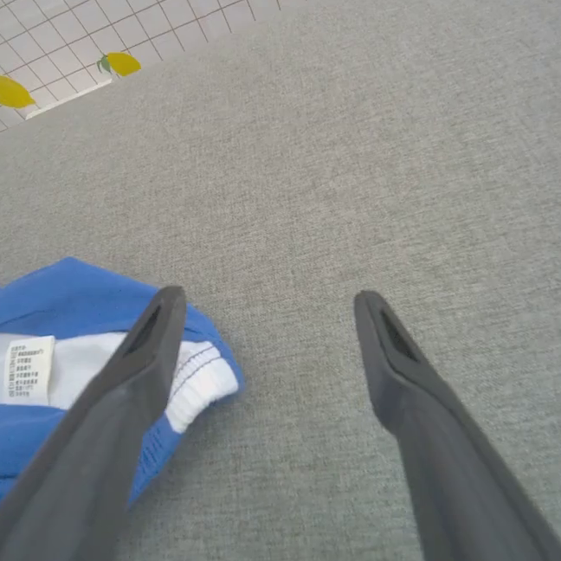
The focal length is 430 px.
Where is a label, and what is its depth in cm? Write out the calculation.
Pixel: (29, 361)
Endpoints: (27, 403), (30, 339)
Span in the image = √((30 − 27)² + (403 − 339)²) = 64 px
Actual span ≈ 2.5 cm
Depth = focal length × actual span / span in the image = 430 × 2.5 / 64 = 16.8 cm
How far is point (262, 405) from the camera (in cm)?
15.3
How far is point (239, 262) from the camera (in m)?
0.188
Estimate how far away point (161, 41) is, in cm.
79.7
